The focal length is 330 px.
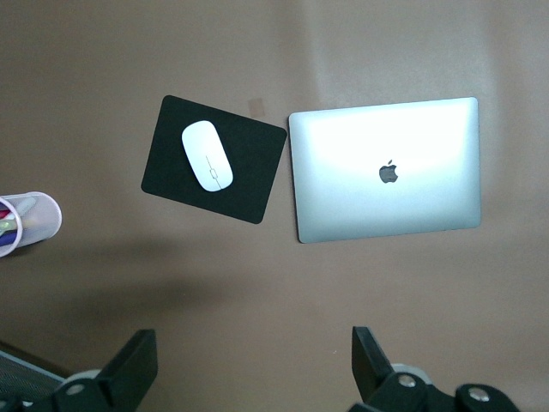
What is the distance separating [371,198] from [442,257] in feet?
0.53

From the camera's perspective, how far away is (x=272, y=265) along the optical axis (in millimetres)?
558

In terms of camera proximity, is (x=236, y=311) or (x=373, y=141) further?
(x=236, y=311)

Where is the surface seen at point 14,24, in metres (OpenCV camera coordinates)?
(-0.406, -0.286, 0.511)

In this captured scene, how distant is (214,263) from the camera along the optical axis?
1.826 ft

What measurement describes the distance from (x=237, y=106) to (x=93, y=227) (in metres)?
0.31

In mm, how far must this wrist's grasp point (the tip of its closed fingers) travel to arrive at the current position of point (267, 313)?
419

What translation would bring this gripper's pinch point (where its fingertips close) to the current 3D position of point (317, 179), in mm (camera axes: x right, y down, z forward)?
(76, -110, 372)

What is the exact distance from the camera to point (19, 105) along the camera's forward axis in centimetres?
52.5

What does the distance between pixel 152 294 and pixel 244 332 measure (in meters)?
0.17

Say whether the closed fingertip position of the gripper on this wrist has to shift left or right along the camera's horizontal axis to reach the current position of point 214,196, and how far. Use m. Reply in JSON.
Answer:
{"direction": "left", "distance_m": 0.093}

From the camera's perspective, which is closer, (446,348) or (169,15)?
(169,15)

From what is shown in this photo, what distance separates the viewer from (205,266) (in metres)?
0.56

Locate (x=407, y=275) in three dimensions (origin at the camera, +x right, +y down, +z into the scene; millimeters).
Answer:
(222, 111, 562)

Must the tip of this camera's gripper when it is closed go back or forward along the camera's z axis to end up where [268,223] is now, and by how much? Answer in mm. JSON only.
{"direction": "forward", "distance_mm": 385}

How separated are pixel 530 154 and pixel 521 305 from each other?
0.26 metres

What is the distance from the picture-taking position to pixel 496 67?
524 millimetres

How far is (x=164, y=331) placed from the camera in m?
0.57

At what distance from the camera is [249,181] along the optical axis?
0.54 meters

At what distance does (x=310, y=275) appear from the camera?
560mm

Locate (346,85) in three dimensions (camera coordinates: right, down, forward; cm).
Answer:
(11.1, -19.7, 52.6)

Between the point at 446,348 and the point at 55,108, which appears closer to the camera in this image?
the point at 55,108

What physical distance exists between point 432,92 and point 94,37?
1.772 ft

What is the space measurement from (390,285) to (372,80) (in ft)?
1.11

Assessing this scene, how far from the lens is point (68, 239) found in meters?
0.55
